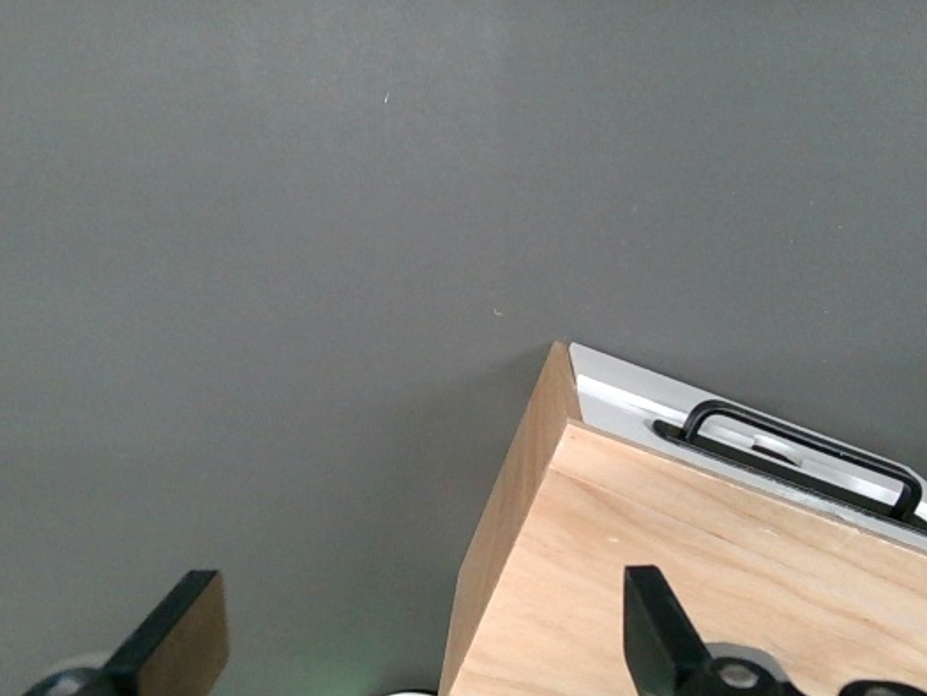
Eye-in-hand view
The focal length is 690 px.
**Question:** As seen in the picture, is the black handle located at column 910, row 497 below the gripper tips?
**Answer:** No

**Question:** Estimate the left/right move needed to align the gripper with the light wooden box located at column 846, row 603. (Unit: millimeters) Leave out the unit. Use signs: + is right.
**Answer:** 243

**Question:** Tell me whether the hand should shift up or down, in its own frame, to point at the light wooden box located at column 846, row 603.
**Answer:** down

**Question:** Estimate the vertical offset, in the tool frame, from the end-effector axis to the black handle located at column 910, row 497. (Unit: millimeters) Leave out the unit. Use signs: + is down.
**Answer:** 56

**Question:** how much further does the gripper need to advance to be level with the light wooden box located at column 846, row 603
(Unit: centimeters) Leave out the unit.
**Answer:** 24.7

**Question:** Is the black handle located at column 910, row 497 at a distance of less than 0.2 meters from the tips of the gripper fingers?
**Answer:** No

